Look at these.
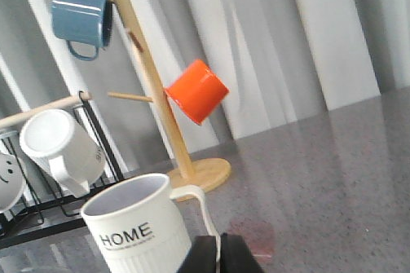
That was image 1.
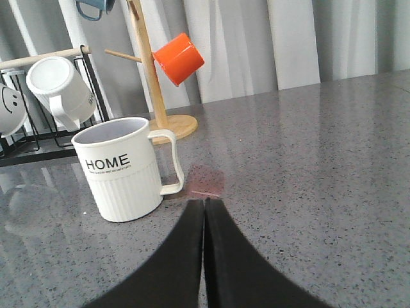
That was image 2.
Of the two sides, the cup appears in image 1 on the left.
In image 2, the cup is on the left.
